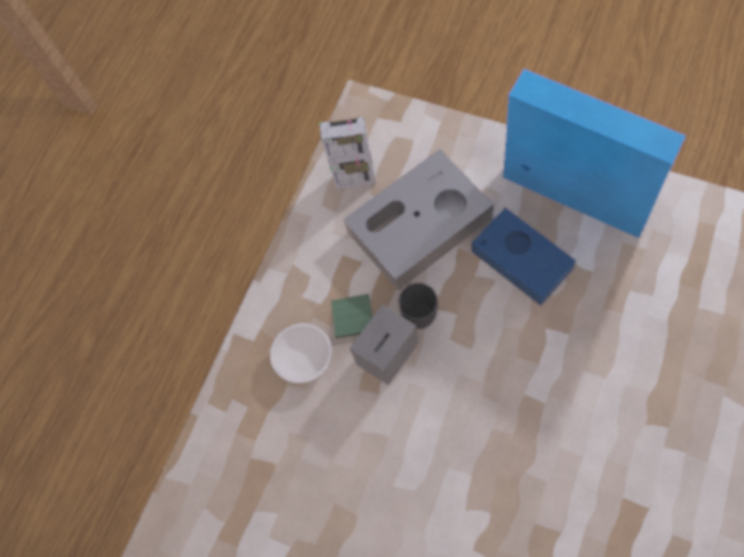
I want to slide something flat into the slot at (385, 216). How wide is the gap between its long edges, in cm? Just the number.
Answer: 2.6
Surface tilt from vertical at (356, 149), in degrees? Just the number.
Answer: 0
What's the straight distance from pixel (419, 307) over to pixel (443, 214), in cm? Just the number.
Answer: 13.8
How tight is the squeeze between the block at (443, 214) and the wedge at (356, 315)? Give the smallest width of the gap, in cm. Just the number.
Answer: 3.3
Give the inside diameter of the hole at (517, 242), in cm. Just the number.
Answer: 3.7
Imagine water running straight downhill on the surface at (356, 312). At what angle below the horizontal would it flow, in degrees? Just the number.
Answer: 10
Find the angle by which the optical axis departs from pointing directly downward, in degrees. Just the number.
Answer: 23
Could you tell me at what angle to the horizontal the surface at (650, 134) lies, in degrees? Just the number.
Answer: 0
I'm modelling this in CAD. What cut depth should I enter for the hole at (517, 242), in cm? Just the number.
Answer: 1.5
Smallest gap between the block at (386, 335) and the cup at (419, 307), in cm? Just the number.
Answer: 0.6
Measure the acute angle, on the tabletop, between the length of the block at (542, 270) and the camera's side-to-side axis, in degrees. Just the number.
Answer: 43
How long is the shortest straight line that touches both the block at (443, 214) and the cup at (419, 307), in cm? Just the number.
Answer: 2.4
